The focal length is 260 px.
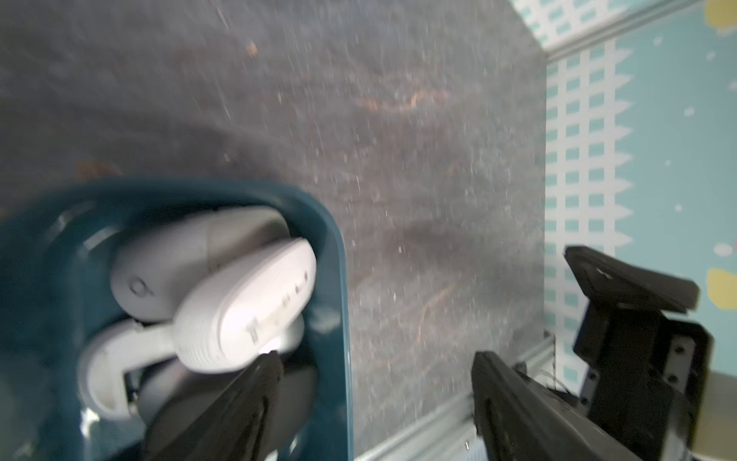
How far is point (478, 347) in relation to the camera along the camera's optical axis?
442 millimetres

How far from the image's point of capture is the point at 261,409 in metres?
0.09

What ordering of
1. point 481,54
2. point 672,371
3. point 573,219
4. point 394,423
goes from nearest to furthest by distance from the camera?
point 672,371 → point 394,423 → point 481,54 → point 573,219

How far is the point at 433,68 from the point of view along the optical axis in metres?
0.37

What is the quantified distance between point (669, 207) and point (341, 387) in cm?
76.6

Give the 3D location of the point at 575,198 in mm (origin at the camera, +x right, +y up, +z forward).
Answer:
(538, 62, 682)

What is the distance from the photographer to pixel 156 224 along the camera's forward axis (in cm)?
17.1

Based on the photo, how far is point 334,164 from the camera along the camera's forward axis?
26.7 centimetres

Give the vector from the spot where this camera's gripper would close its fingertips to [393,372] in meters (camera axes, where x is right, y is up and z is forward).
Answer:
(0.026, -0.119, 0.219)

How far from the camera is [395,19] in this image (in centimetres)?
32.5

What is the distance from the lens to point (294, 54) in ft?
0.79

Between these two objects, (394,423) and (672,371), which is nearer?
(672,371)

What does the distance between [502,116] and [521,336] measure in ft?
1.42

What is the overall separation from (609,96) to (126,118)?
3.035 feet

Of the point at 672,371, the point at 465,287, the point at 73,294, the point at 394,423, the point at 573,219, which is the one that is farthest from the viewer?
the point at 573,219

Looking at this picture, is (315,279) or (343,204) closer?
(315,279)

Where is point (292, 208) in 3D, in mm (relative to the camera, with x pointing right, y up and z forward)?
(-60, 11, 193)

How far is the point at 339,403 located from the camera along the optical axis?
0.650ft

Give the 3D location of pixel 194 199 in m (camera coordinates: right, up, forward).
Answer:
(-0.111, 0.014, 0.161)

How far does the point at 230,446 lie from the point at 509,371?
0.278 feet

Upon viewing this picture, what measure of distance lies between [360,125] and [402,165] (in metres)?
0.07

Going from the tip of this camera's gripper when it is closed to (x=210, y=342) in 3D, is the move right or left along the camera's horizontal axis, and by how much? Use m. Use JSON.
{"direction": "left", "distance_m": 0.087}

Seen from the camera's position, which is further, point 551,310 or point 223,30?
point 551,310

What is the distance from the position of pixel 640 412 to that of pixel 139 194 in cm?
32.8

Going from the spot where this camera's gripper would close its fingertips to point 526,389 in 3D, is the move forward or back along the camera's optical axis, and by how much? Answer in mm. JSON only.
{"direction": "back", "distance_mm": 21}

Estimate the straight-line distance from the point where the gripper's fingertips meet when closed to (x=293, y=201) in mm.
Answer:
119

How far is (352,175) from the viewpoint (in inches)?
11.03
